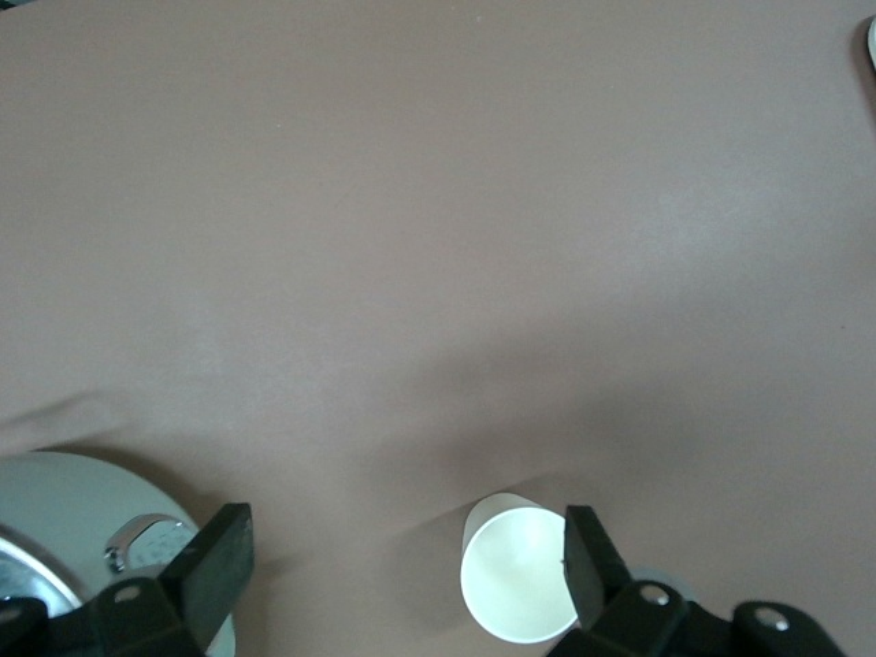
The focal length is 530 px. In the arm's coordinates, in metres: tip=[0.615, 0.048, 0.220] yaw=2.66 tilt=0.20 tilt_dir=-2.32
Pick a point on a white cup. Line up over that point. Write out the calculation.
White cup: at (515, 591)
Going straight down, the gripper lands at: (413, 452)
Gap right in the picture ≈ 0.057 m
Gap up in the picture ≈ -0.071 m
Picture right, in the arm's axes = (cos(yaw), sin(yaw)) = (cos(2.66), sin(2.66)) = (-0.886, 0.463)
Picture up, in the arm's axes = (-sin(yaw), cos(yaw)) = (-0.463, -0.886)
Move = gap right × picture right + gap up × picture up = 0.057 × (-0.886, 0.463) + (-0.071) × (-0.463, -0.886) = (-0.018, 0.089) m
Goal = tip + move = (0.615, 0.048) + (-0.018, 0.089) = (0.597, 0.137) m
Length of the move = √((-0.018)² + 0.089²) = 0.091 m
Already lined up (within 0.02 m)? 0.091 ≥ 0.02, so no
